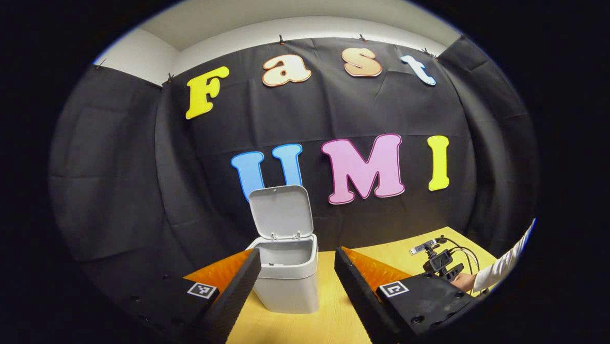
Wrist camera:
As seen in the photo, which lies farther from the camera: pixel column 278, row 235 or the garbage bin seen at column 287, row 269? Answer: pixel column 278, row 235
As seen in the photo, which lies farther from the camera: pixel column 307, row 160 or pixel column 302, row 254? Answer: pixel column 307, row 160
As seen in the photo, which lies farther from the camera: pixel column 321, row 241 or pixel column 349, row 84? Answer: pixel column 321, row 241
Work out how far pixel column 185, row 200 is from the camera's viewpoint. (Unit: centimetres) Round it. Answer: 73 centimetres
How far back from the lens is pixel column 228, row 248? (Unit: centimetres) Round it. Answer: 81 centimetres
